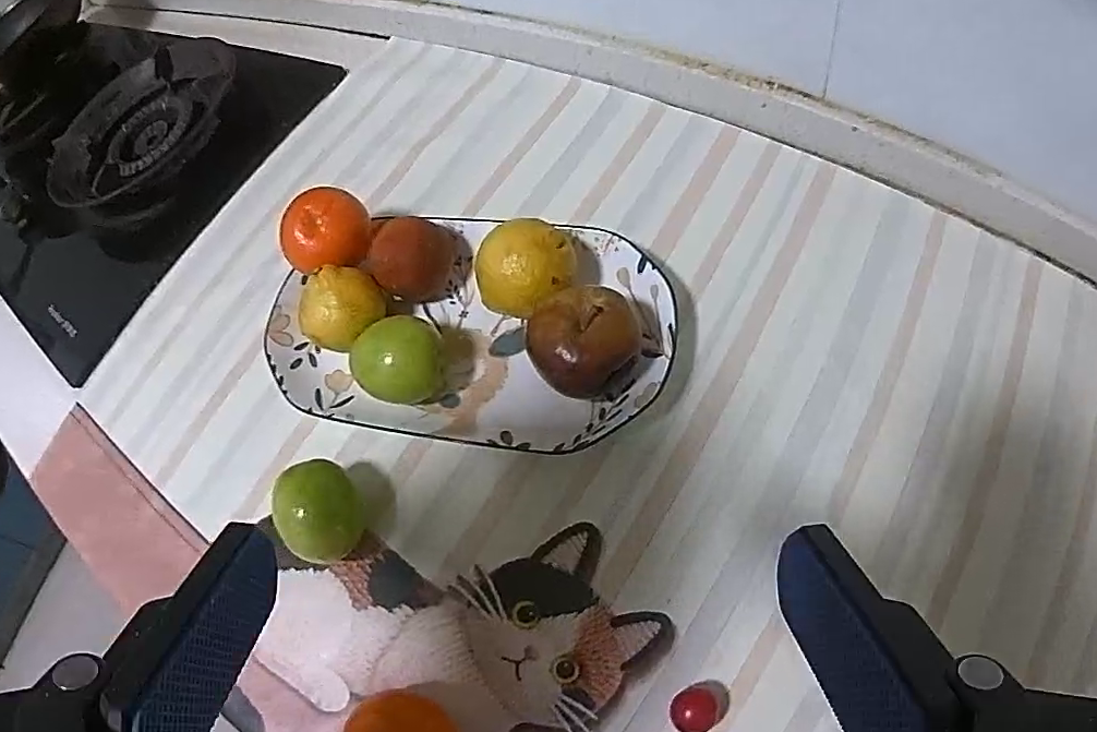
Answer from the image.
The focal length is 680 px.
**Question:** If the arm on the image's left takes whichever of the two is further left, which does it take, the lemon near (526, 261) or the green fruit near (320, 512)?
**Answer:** the green fruit

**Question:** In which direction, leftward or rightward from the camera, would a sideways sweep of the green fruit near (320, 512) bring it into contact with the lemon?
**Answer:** rightward

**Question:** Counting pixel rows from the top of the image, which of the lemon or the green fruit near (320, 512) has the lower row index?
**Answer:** the lemon

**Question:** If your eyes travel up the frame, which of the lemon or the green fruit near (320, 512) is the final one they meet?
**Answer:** the lemon

